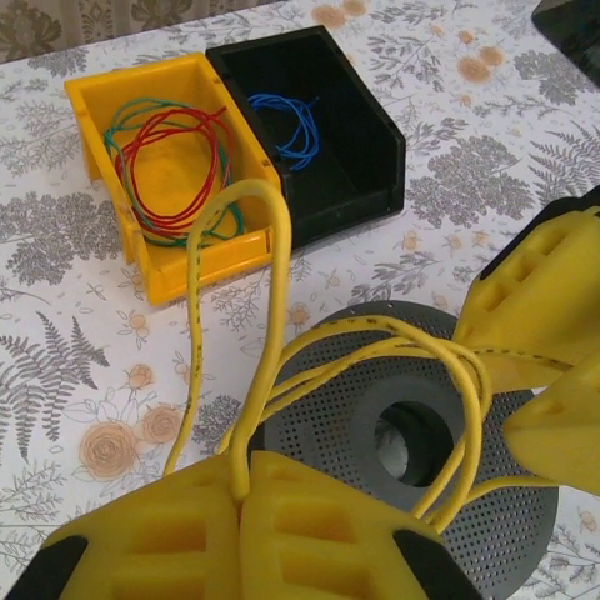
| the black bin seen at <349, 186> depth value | 467 millimetres. |
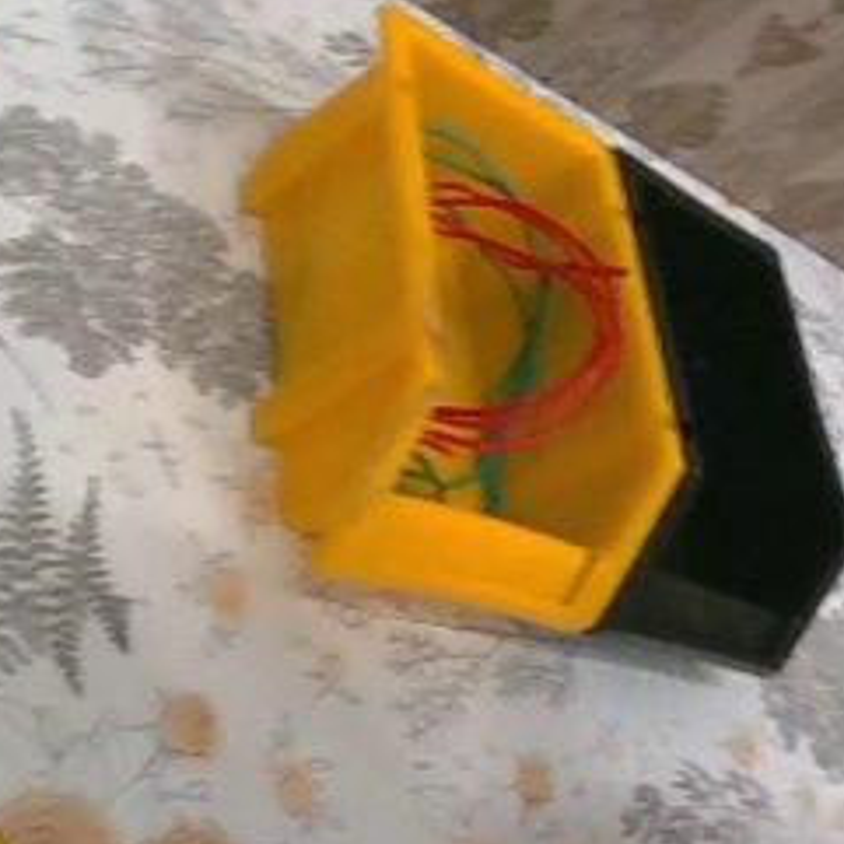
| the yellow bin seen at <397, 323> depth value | 390 millimetres. |
